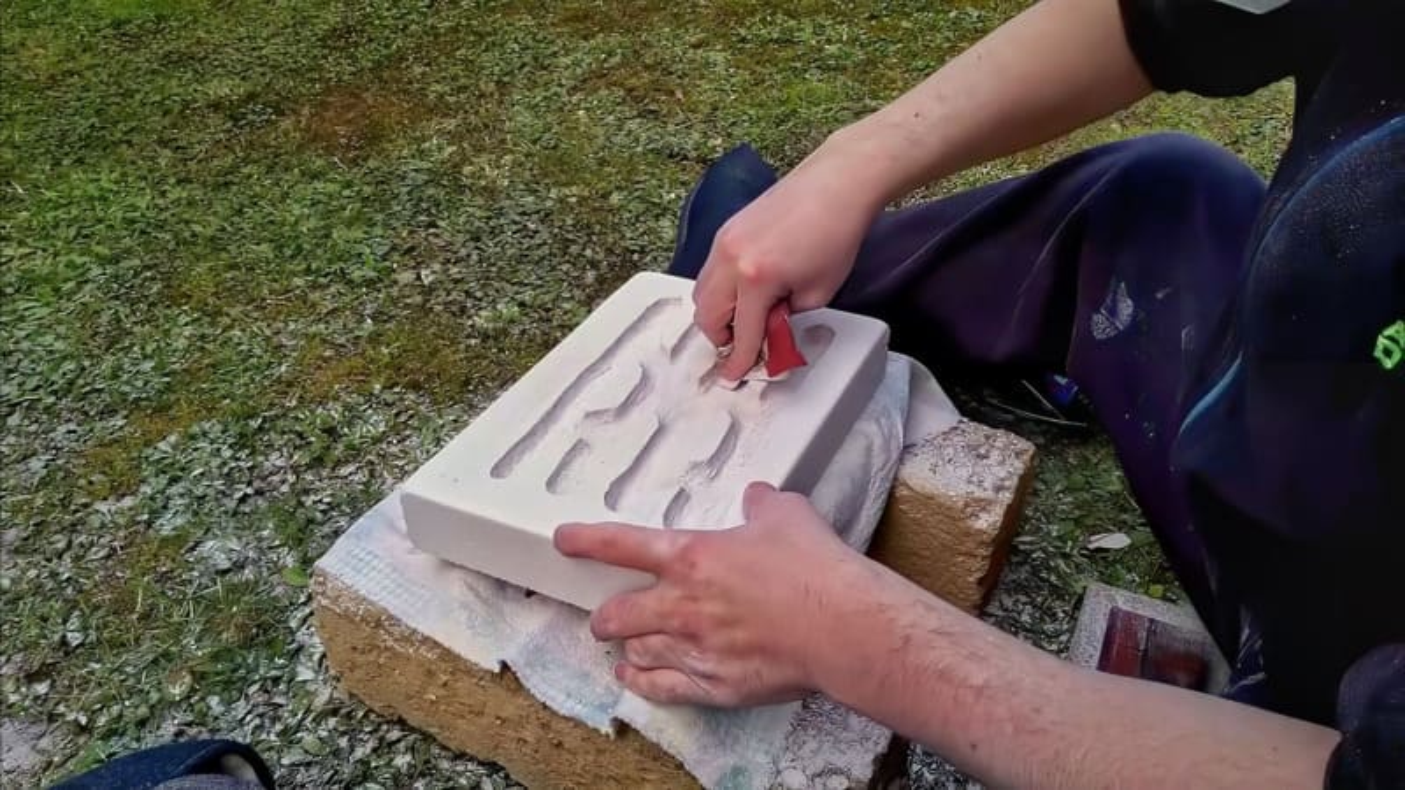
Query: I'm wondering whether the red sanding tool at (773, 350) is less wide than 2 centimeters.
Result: no
